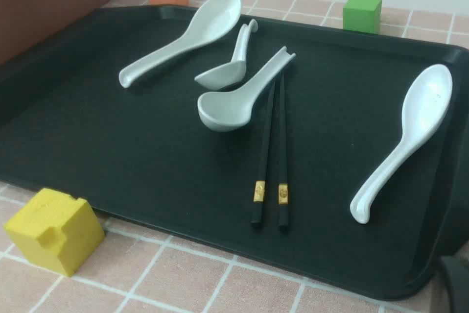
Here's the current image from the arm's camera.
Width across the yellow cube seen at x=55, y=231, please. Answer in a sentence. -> Measured across, the yellow cube seen at x=55, y=231 comes to 5.3 cm.
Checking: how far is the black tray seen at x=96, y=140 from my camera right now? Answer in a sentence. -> The black tray seen at x=96, y=140 appears at a camera distance of 37.2 cm.
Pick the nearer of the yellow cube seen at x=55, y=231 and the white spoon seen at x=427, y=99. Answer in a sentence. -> Of the yellow cube seen at x=55, y=231 and the white spoon seen at x=427, y=99, the one in front from the camera's view is the yellow cube.
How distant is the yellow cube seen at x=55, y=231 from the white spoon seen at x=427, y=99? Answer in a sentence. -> The real-world distance between the white spoon seen at x=427, y=99 and the yellow cube seen at x=55, y=231 is approximately 28.3 cm.
